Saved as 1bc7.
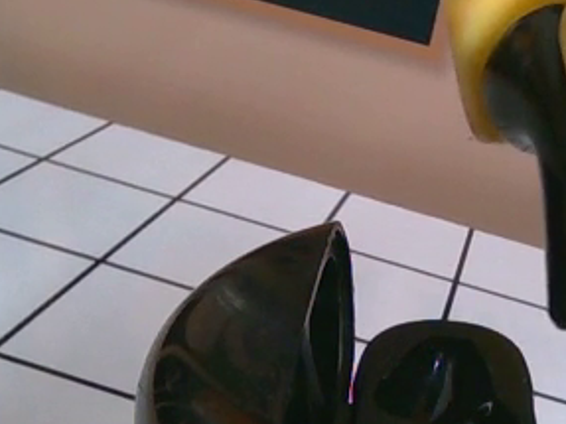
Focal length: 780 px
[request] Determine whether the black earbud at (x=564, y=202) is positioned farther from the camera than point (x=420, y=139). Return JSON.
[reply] {"result": false}
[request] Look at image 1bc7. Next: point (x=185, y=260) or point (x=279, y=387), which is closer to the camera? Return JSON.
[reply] {"result": "point (x=279, y=387)"}
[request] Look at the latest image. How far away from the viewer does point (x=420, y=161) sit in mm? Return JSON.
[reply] {"result_mm": 655}
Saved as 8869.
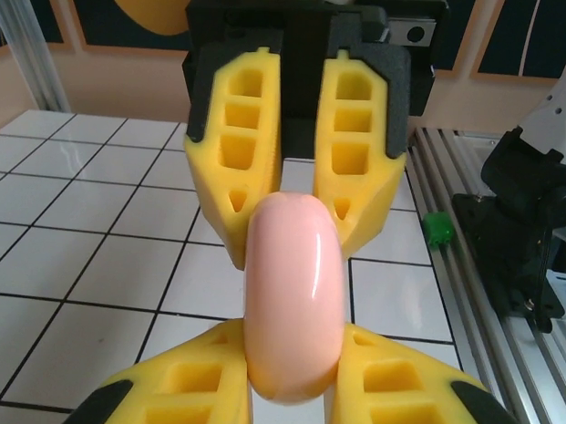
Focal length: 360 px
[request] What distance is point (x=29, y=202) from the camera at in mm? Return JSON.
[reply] {"result_mm": 484}
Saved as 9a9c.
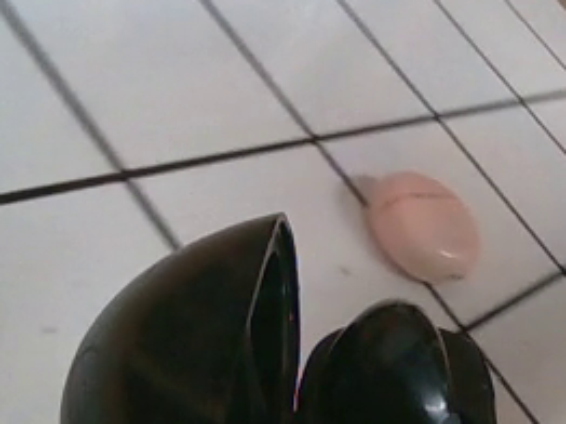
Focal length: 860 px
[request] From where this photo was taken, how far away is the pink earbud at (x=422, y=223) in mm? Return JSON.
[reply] {"result_mm": 325}
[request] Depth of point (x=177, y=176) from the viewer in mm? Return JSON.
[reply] {"result_mm": 299}
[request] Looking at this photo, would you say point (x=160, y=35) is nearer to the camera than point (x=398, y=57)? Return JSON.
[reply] {"result": true}
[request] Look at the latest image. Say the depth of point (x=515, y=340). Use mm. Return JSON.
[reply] {"result_mm": 343}
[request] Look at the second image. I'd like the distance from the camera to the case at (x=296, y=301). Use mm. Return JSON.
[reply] {"result_mm": 66}
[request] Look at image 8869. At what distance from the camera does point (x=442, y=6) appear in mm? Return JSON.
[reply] {"result_mm": 126}
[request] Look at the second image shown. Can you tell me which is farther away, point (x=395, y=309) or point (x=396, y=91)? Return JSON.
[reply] {"result": "point (x=395, y=309)"}
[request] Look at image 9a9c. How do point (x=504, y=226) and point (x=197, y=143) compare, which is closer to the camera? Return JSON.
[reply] {"result": "point (x=197, y=143)"}
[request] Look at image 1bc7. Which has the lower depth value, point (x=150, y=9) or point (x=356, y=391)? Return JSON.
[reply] {"result": "point (x=356, y=391)"}
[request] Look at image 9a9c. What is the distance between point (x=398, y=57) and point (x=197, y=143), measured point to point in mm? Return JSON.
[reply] {"result_mm": 174}
